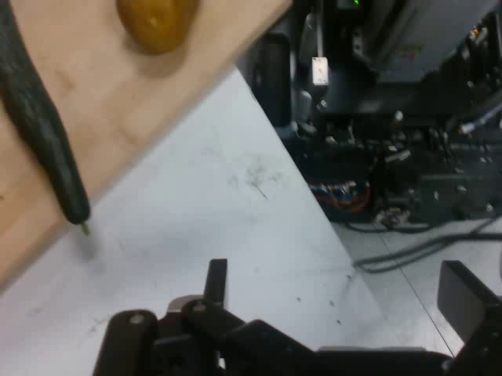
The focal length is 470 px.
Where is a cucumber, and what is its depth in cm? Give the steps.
Pixel: (39, 134)
Edge pixels: (13, 123), (54, 106)
Size in the image = √((54 − 13)² + (123 − 106)²) = 44 px
Physical size ≈ 3.5 cm
Distance = focal length × physical size / size in the image = 470 × 3.5 / 44 = 37.4 cm
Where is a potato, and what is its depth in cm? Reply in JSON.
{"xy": [157, 19], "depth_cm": 35.8}
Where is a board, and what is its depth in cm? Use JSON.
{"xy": [118, 93], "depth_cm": 39.2}
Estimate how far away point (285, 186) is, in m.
0.391
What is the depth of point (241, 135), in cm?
39.9
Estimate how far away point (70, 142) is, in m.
0.383
